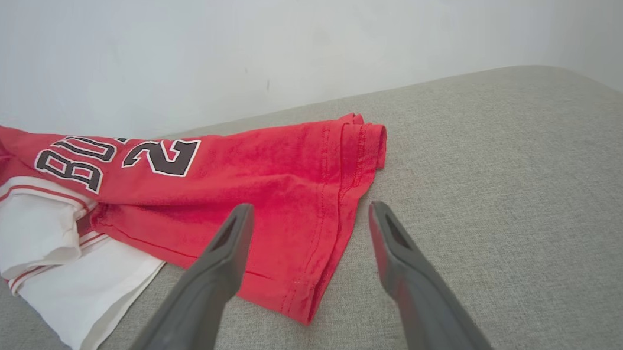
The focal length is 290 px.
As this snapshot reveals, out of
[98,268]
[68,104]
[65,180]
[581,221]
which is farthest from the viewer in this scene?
[68,104]

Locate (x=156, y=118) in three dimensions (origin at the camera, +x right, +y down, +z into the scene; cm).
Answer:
(-33.9, -12.3, 65.4)

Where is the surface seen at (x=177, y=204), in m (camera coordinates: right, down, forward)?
(-0.115, 0.025, 0.248)

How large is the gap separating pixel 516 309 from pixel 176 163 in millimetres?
287

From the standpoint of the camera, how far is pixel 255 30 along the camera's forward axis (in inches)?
21.98

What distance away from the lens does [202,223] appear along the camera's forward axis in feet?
0.789

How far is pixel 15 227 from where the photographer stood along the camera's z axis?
249 mm

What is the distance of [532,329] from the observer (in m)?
0.137

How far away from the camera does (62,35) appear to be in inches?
22.58

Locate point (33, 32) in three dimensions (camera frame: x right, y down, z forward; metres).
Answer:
(-0.535, -0.276, 0.571)

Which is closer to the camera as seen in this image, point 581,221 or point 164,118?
point 581,221

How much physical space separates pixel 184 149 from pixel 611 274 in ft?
1.107

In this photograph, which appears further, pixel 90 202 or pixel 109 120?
pixel 109 120

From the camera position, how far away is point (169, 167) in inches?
10.89

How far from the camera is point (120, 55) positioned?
590mm

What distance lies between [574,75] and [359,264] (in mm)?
424

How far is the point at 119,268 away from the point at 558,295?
11.87 inches

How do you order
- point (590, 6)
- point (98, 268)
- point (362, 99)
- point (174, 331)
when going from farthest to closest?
point (590, 6) > point (362, 99) > point (98, 268) > point (174, 331)

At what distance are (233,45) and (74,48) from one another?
12.41 inches

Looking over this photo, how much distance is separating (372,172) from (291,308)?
0.441ft

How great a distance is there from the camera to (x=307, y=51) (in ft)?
1.878

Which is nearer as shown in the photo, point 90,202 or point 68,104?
point 90,202

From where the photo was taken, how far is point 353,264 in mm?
189
